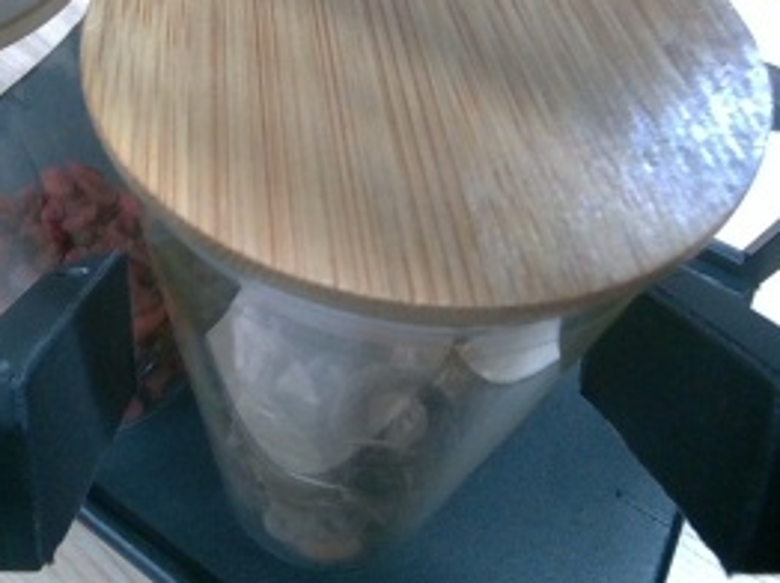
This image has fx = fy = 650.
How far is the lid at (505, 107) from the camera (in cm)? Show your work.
Actual size ~ 6.3 cm
Edges: (90, 107), (769, 107)
Size in pixels = 769 - 90 = 679 px
Depth = focal length * actual size / size in pixels = 650 * 6.3 / 679 = 6.0 cm
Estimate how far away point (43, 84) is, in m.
0.10
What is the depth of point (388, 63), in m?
0.06
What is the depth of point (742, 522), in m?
0.07
